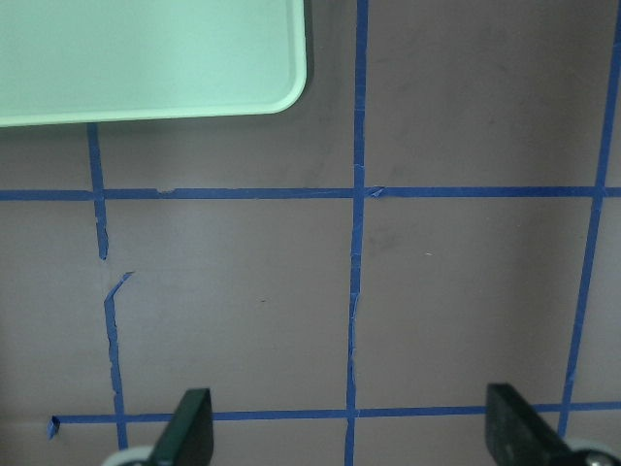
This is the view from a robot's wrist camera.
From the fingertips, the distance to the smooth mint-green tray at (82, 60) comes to 37.3 centimeters.
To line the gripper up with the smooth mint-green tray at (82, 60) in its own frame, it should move 21.3 centimeters left and 18.3 centimeters up.
